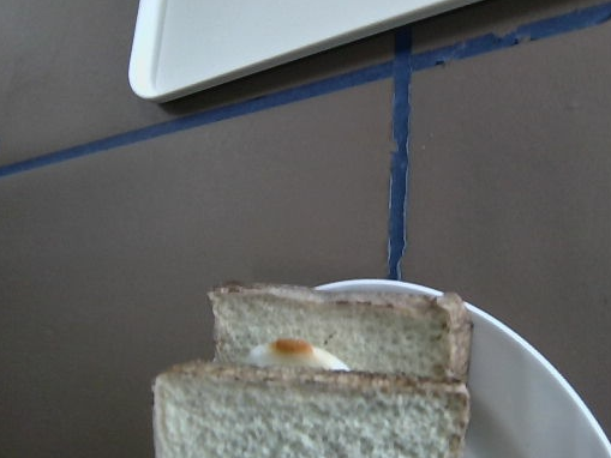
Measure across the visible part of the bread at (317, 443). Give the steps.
Actual span ≈ 10.1 cm
Opposite edges: (155, 443), (462, 443)
Span in pixels = 462 − 155 = 307 px
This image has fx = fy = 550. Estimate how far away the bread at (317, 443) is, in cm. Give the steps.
Depth = focal length × actual span / span in pixels = 550 × 10.1 / 307 = 18.1 cm
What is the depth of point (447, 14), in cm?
28.0
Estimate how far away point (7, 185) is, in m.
0.46
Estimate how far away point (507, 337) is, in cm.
19.5
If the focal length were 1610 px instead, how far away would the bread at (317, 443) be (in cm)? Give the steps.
Depth = focal length × actual span / span in pixels = 1610 × 10.1 / 307 = 53.0 cm
